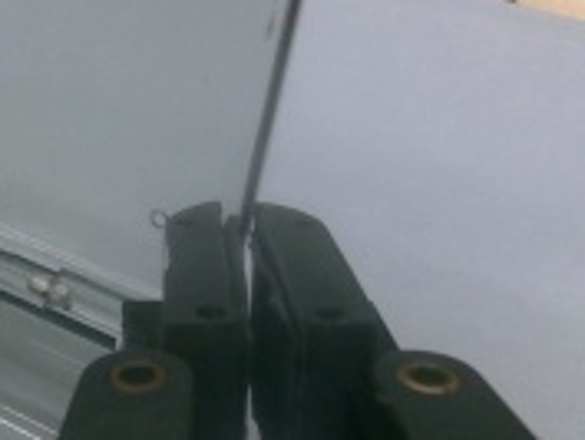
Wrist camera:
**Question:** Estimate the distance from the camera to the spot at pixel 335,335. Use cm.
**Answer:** 7.5 centimetres

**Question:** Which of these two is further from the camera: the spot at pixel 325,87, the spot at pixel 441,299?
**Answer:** the spot at pixel 325,87

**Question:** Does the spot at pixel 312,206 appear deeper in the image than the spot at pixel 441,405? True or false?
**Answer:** true

